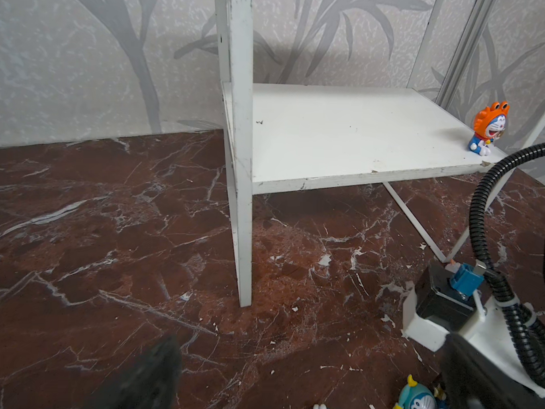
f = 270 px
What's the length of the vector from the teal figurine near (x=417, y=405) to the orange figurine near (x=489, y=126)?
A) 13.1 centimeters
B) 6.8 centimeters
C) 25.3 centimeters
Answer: C
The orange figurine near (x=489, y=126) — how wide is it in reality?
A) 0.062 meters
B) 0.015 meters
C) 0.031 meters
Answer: C
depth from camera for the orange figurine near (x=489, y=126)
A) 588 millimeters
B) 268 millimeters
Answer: B
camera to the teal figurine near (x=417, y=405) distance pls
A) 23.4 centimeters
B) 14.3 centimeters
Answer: A
